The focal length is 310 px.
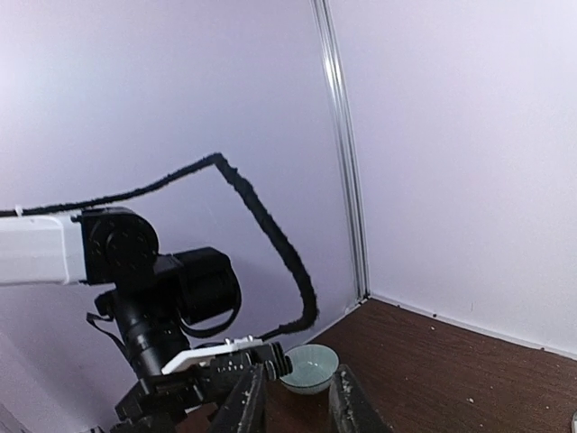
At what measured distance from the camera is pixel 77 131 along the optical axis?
1.226 ft

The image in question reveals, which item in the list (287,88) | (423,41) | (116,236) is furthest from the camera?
(287,88)

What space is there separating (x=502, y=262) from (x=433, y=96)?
1.145ft

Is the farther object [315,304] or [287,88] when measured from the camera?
[315,304]

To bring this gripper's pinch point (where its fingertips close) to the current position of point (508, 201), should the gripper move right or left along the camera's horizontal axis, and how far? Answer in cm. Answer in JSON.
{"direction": "right", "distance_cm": 38.6}

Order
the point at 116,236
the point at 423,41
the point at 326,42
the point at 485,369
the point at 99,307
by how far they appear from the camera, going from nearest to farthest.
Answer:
the point at 116,236
the point at 99,307
the point at 485,369
the point at 423,41
the point at 326,42

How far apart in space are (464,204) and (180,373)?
55.1 centimetres

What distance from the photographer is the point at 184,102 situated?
0.475m

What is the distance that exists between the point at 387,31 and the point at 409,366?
2.196ft

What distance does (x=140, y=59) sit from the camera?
416 millimetres

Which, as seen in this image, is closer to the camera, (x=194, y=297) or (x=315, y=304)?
(x=194, y=297)

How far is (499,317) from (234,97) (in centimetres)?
68.9

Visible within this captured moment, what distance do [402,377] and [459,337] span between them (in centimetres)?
16.0

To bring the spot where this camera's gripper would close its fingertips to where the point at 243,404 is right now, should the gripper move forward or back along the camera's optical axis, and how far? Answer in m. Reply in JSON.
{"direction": "back", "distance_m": 0.024}

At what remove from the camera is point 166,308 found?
0.248m

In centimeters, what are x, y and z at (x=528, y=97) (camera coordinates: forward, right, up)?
(37.5, 38.9, 19.2)

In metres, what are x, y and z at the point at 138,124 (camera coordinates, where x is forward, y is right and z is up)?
(0.434, -0.247, 0.142)

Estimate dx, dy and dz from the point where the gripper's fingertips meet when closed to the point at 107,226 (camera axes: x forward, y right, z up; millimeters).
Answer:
(114, -144, 45)

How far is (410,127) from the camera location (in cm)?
57.9

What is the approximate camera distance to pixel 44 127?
0.338m

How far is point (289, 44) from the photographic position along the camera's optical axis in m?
0.593

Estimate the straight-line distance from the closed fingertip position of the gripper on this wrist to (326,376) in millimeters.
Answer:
458

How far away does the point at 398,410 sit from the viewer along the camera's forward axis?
40.7 centimetres

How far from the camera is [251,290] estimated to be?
1.963 ft

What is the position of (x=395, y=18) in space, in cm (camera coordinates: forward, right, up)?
(51.5, 21.0, 40.0)

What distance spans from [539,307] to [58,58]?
0.938m

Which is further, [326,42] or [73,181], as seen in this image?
[326,42]
